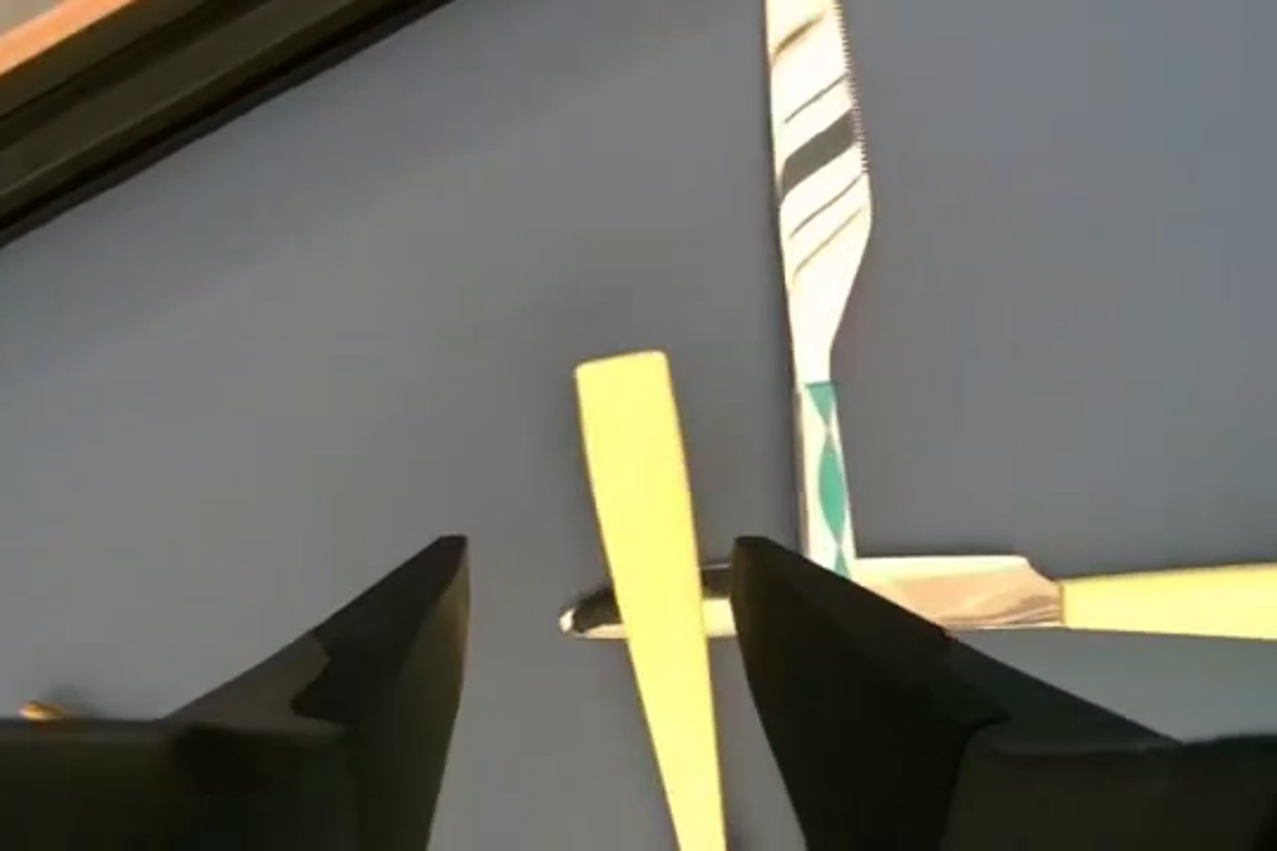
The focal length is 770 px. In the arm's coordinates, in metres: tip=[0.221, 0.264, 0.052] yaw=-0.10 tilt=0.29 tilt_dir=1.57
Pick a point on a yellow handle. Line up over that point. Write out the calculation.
Yellow handle: at (627, 412)
Spot straight below the gripper: (582, 505)
Error right in the picture ≈ 0.008 m
Error up in the picture ≈ 0.021 m
Picture right, in the arm's axes = (cos(yaw), sin(yaw)) = (cos(-0.10), sin(-0.10)) = (0.995, -0.100)
Picture up, in the arm's axes = (-sin(yaw), cos(yaw)) = (0.100, 0.995)
Move = error right * picture right + error up * picture up = 0.008 * (0.995, -0.100) + 0.021 * (0.100, 0.995) = (0.010, 0.020) m
New position = tip + move = (0.221, 0.264) + (0.010, 0.020) = (0.231, 0.284) m
Distance to move = sqrt(0.010^2 + 0.020^2) = 0.022 m
Lined up before the move (within 0.02 m)? 0.022 >= 0.02, so no
